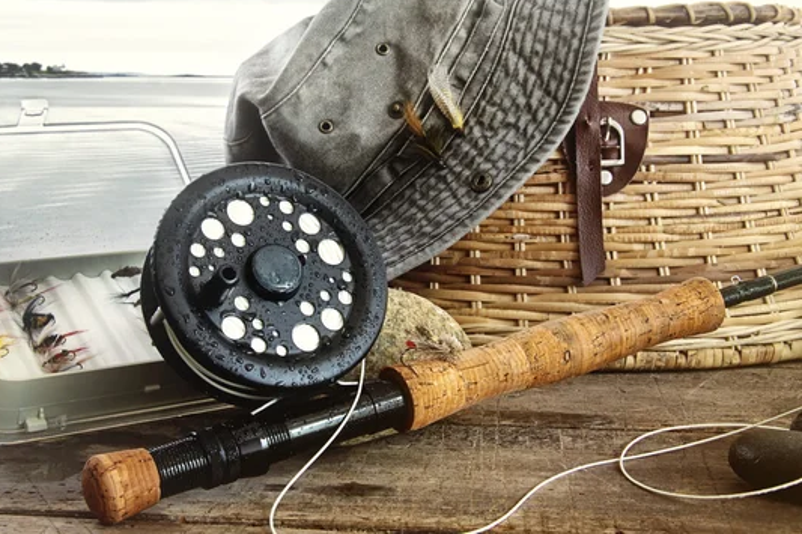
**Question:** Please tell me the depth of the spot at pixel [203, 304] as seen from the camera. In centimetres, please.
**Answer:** 67.4 cm

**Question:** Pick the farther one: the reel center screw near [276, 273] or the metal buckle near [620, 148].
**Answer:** The metal buckle

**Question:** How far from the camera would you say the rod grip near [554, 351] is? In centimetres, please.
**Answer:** 73.2 cm

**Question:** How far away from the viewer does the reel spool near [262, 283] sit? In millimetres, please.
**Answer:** 684 mm

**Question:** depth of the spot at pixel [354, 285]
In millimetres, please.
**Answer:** 717 mm

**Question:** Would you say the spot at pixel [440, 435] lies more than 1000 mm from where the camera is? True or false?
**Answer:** False

